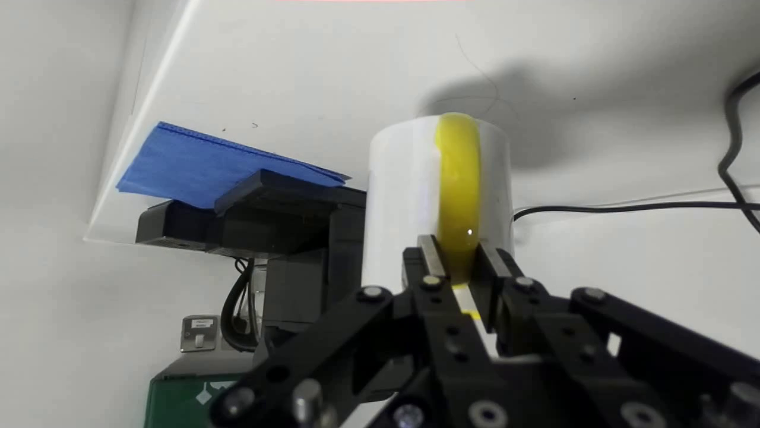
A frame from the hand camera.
- longest extent of the yellow handle (cm): 7
- distant one of the yellow handle, the blue cloth: blue cloth
